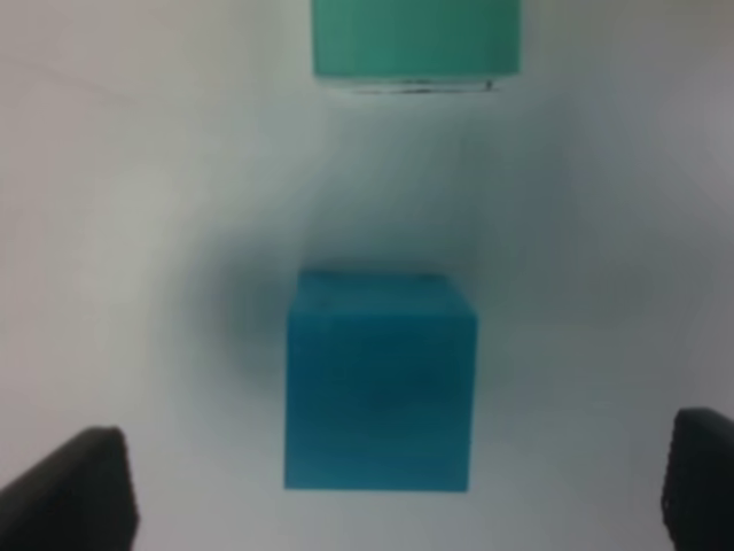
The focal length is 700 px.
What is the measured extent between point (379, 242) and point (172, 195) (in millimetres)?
52

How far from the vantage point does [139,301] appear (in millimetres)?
174

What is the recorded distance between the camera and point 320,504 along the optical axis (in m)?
0.185

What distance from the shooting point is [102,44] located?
16.4 centimetres

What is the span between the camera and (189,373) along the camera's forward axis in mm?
178

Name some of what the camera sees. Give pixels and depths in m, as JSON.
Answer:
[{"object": "blue cube", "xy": [379, 380], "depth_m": 0.141}, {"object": "teal-green cube", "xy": [415, 38], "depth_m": 0.131}]

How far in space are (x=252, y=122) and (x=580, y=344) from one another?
10.0cm

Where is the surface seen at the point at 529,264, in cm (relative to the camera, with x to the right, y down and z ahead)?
(4.1, -0.3, 17.8)

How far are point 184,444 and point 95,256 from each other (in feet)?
0.173

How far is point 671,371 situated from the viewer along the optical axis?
0.184 meters

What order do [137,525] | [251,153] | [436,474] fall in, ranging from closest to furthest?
[137,525] < [436,474] < [251,153]

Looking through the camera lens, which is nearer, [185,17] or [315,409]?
[315,409]

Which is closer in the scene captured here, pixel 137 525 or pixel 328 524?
pixel 137 525

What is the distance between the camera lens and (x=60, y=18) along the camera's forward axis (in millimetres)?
163

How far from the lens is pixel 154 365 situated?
0.581 feet

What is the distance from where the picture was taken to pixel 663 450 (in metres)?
0.188

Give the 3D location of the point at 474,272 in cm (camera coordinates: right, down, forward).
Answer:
(2.7, -0.1, 17.8)

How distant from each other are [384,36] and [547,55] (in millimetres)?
56
